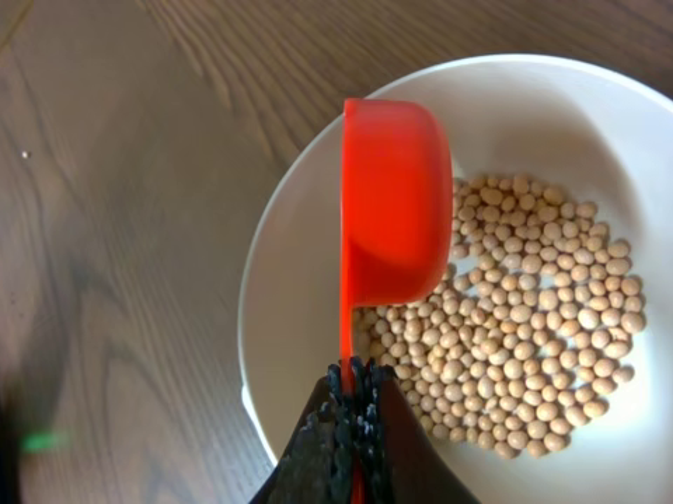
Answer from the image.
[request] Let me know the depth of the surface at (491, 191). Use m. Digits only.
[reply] 0.200
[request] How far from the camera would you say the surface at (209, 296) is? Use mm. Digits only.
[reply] 340
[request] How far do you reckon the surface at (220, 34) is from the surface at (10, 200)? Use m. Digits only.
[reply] 0.346
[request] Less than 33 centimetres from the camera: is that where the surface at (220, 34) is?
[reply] nope
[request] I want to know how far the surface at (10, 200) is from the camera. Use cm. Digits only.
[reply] 54.8
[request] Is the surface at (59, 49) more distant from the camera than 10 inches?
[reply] yep
